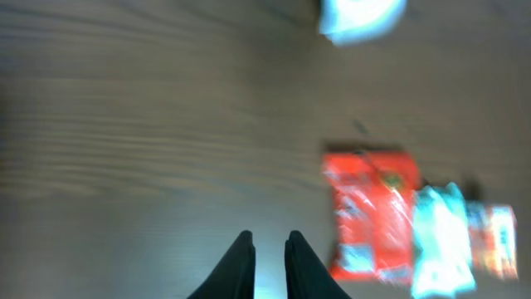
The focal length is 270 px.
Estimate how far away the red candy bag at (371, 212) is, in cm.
33.7
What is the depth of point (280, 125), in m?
0.347
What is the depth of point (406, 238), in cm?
32.8
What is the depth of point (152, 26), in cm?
34.2
